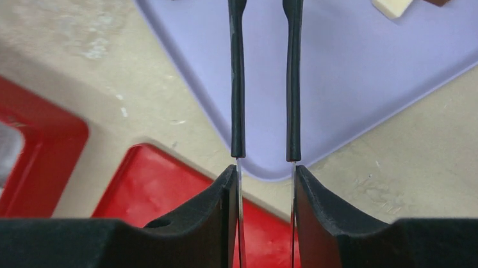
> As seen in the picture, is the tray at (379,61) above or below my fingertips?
above
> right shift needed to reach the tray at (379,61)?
yes
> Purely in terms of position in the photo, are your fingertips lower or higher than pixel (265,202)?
higher
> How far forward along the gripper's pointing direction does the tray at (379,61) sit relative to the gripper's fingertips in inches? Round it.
around 5 inches
